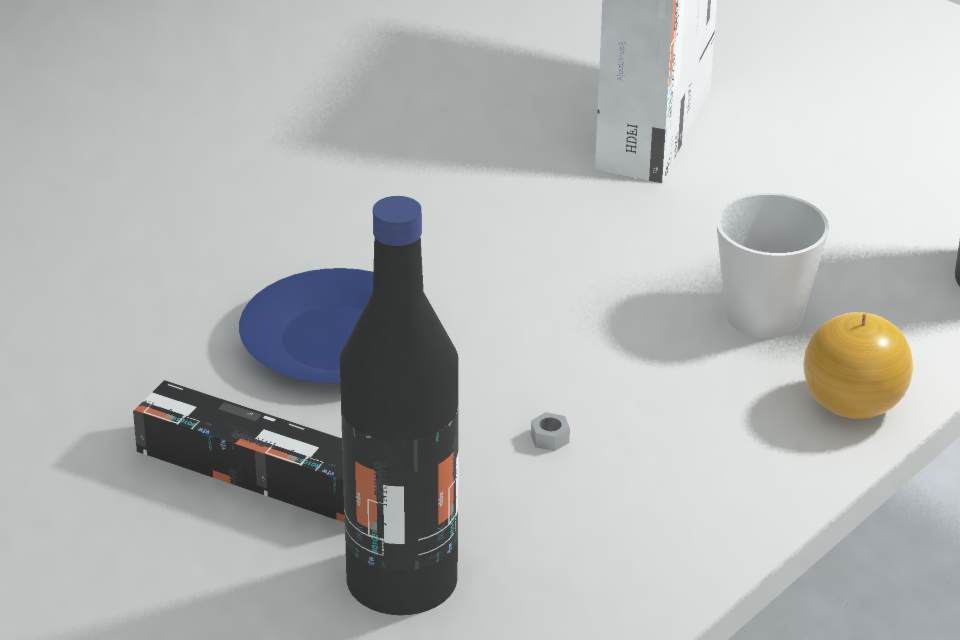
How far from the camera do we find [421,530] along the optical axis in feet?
5.318

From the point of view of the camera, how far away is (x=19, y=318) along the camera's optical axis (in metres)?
1.930

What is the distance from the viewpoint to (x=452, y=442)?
160.2 centimetres

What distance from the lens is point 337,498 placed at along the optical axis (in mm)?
1726

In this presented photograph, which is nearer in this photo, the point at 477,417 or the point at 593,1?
the point at 477,417

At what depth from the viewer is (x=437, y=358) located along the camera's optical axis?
5.112 feet

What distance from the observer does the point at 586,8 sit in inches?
92.03

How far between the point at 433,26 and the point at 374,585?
79.6cm

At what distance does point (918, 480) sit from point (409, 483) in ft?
4.459

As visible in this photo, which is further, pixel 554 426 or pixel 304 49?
pixel 304 49

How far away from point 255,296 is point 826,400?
44.9 cm

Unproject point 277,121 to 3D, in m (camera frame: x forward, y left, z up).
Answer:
(2.169, 0.177, 0.174)

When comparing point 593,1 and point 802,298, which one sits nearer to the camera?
point 802,298

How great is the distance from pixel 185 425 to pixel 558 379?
292mm

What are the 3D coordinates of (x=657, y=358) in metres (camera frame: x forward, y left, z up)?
(1.895, -0.136, -0.029)

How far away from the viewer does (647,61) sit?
2030mm

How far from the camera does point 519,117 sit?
2178 mm
